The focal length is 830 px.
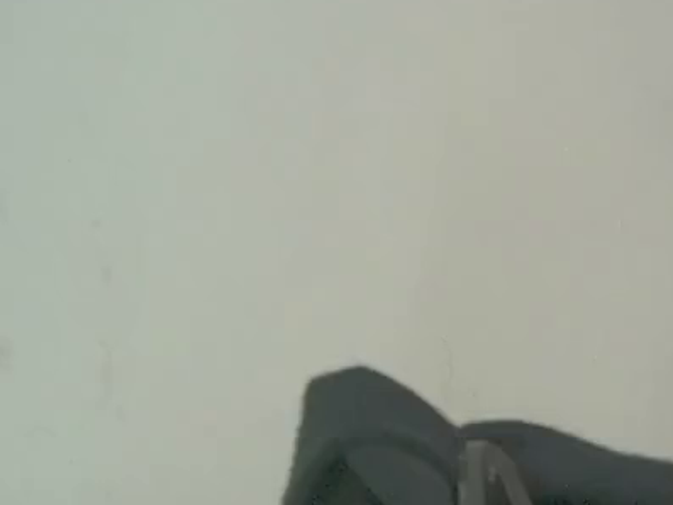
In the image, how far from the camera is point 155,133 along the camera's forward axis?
1.371ft

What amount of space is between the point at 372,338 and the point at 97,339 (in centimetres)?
15.8

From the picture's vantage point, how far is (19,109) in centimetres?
38.6

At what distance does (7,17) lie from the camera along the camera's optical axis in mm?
379

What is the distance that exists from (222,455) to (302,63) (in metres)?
0.214

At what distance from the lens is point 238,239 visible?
0.447 metres

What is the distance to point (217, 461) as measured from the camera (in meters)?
0.465

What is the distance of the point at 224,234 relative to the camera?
44.4 cm

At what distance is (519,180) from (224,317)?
0.711ft

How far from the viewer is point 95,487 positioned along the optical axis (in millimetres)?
432

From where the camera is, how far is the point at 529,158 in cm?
54.8

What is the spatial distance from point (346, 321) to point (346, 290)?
1.8 cm

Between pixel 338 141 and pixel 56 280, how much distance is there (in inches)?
6.37

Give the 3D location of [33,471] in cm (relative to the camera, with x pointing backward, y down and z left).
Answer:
(-41.5, 10.6, 14.4)

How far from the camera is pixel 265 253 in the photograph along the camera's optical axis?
0.457 meters

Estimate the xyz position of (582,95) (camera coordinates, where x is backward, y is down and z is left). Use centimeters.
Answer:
(-56.5, -10.7, -16.7)

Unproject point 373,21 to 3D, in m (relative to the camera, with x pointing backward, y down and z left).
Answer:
(-0.472, -0.124, -0.021)
